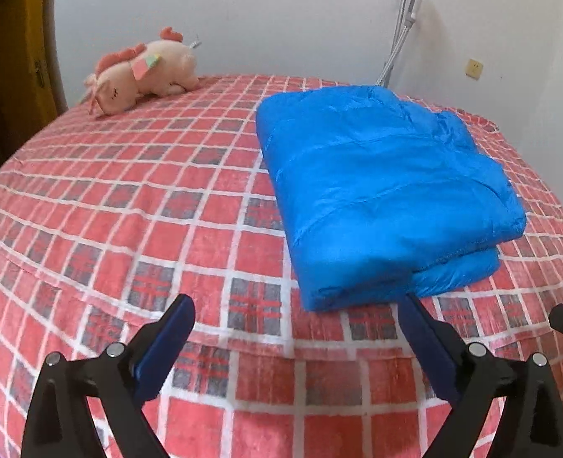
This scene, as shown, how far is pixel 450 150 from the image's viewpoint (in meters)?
0.201

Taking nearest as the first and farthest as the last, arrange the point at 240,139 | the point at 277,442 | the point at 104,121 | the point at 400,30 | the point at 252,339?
the point at 277,442
the point at 252,339
the point at 240,139
the point at 104,121
the point at 400,30

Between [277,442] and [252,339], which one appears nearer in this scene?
[277,442]

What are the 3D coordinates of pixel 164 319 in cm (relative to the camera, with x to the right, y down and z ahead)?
(-4.5, 3.4, 8.7)

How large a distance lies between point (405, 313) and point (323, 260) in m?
0.065

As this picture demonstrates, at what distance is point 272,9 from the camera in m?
0.767

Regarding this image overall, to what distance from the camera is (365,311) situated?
194 millimetres

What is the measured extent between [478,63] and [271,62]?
99.1 cm

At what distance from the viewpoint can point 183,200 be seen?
270 millimetres

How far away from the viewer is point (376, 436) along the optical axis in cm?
12.4

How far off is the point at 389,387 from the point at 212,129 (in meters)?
0.419

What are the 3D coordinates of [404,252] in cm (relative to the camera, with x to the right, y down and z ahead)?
(7.7, 1.5, 14.8)

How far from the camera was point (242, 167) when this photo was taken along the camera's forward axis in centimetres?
31.9

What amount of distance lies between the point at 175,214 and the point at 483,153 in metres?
0.634

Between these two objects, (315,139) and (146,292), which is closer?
(146,292)

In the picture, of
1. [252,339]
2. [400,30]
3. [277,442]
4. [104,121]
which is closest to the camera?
[277,442]

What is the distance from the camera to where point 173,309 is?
9.4 centimetres

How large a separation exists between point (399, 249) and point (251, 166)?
8.94 inches

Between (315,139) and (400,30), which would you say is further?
(400,30)

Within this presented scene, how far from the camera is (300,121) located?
245 millimetres

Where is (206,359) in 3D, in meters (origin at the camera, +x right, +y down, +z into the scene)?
(-0.054, 0.092, 0.160)

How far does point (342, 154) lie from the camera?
19.9 centimetres

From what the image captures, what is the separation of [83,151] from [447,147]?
553 mm
